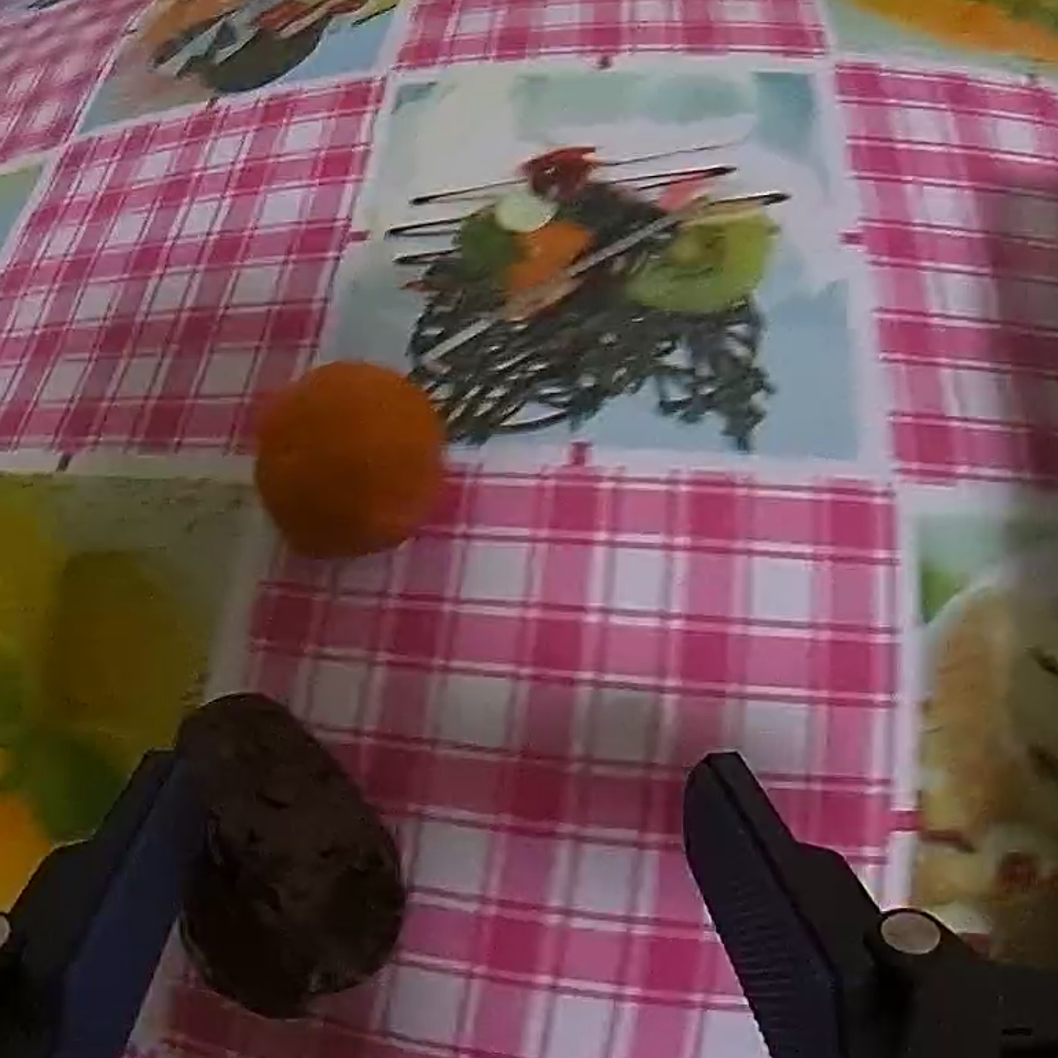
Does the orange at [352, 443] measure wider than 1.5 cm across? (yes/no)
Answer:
Yes.
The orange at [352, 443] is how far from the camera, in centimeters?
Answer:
14.2
